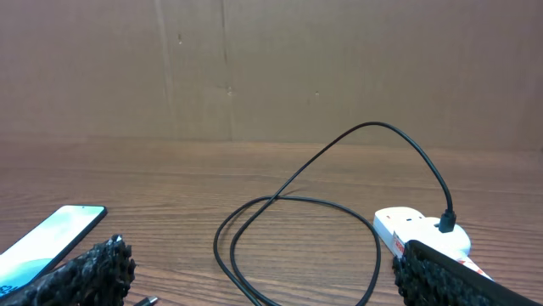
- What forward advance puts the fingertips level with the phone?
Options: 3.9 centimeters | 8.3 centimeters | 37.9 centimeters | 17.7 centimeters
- 17.7 centimeters
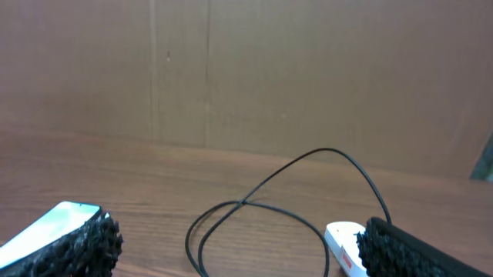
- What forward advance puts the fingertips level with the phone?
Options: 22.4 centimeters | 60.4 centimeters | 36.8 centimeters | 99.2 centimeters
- 22.4 centimeters
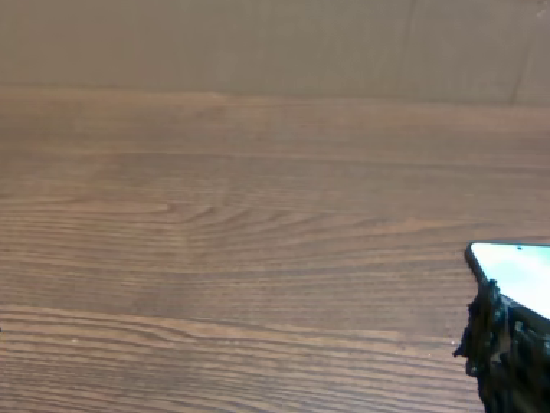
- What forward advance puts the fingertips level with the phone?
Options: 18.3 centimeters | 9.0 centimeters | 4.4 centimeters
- 18.3 centimeters
